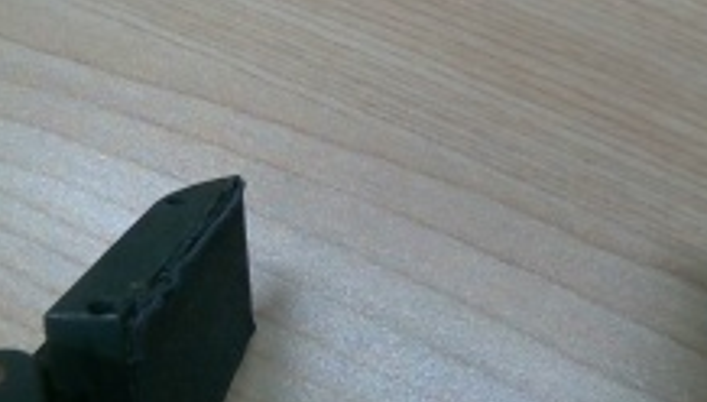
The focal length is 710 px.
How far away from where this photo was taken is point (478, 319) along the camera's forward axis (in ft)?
0.342

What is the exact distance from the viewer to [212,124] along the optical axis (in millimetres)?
125

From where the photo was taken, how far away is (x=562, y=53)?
12.5cm

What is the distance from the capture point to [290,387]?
4.06 inches

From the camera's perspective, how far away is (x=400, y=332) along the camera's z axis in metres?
0.105

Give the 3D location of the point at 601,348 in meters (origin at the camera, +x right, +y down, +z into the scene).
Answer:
(0.036, 0.022, 0.100)

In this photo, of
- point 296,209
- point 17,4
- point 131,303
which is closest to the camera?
point 131,303

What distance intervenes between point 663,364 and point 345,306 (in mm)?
47

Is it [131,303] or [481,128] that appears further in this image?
[481,128]

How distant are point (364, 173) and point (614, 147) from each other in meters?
0.042

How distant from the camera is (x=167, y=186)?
12.1cm

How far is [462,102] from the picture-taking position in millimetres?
122

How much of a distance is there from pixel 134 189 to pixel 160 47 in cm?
3.0

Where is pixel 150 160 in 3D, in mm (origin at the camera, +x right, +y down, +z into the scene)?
(-34, -7, 123)

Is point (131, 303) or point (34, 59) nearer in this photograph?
point (131, 303)

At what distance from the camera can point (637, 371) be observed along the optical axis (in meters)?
0.098

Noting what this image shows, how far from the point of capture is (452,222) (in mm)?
112

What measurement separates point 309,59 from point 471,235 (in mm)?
45

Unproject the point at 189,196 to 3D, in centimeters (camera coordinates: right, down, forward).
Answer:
(-2.0, -0.1, 8.8)

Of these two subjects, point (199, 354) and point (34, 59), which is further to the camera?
point (34, 59)

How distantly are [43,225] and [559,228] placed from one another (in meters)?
0.083

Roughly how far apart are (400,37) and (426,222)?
1.51 inches

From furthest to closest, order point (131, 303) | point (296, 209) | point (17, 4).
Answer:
point (17, 4), point (296, 209), point (131, 303)
